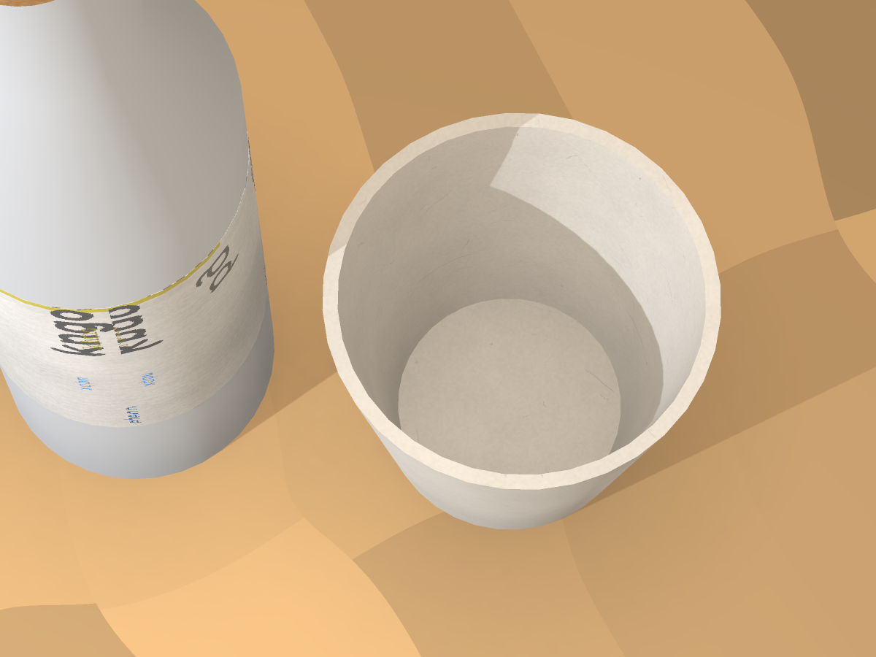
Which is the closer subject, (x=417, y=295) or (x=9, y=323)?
(x=9, y=323)

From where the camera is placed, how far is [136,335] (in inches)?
21.99

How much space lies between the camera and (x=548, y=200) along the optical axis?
24.40 inches

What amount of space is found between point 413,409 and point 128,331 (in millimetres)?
111

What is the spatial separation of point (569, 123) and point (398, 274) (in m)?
0.054

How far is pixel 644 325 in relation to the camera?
0.628 m

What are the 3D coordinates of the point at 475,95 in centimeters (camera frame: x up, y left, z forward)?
(5.4, -0.9, 67.9)

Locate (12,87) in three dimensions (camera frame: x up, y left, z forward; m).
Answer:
(0.039, 0.069, 0.481)

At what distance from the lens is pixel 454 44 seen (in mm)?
683

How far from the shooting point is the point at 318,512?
2.125 ft

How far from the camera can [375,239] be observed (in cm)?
60.3

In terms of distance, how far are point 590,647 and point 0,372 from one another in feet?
0.472

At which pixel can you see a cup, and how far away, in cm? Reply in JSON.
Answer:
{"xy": [520, 312], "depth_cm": 65.9}

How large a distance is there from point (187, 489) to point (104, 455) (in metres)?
0.024

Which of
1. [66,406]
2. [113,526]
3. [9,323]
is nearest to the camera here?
[9,323]

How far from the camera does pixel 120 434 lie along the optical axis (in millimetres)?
617

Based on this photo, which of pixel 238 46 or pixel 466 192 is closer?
pixel 466 192

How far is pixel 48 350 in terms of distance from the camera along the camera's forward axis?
22.37 inches
